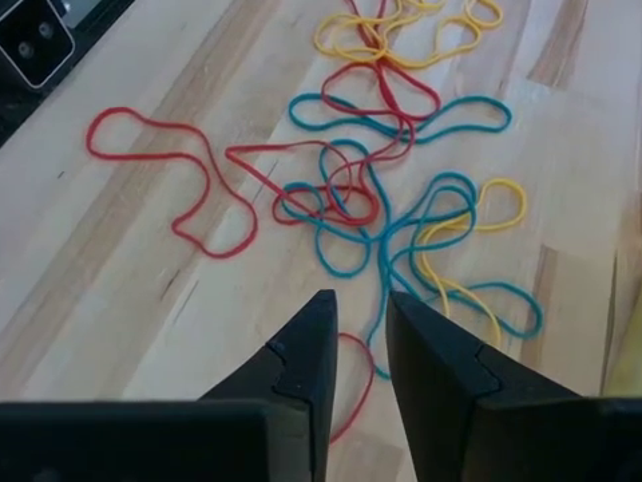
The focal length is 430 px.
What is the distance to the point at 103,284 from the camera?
0.230 metres

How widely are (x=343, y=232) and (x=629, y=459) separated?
0.703 feet

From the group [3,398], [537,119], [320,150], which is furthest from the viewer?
[537,119]

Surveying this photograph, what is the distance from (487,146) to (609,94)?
0.112m

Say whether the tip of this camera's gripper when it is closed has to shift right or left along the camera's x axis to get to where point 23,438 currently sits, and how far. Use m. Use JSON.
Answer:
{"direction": "left", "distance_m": 0.036}

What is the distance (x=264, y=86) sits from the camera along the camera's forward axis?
29.1 cm

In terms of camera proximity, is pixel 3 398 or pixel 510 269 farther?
pixel 510 269

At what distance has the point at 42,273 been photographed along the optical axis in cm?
23.0

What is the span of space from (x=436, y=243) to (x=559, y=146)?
0.118 metres

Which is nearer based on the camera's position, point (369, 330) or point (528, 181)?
point (369, 330)

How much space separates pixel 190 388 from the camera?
0.694ft

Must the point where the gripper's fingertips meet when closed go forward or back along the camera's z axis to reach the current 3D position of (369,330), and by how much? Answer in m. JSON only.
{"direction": "forward", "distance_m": 0.119}

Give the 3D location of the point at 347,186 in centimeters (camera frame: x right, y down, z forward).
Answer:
(1.6, -3.2, 26.1)

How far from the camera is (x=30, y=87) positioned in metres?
0.259

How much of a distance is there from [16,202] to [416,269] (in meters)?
0.227

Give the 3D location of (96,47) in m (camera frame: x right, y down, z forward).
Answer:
(-0.153, -0.132, 0.297)

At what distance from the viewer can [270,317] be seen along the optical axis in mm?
228

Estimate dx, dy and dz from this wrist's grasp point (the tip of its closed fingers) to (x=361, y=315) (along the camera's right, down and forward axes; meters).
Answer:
(0.009, 0.021, 0.122)

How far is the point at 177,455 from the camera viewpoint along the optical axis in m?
0.035

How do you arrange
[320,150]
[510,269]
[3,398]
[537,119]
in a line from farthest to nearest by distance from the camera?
[537,119], [320,150], [510,269], [3,398]

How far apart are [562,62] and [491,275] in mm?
189

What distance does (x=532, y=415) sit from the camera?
0.158ft

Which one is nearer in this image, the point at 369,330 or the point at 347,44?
the point at 369,330

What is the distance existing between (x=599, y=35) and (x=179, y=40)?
12.57 inches

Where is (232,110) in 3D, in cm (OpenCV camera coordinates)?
(-5.7, -8.4, 28.1)

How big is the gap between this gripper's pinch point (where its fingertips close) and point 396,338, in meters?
0.015

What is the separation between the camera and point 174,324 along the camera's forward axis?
0.223 m
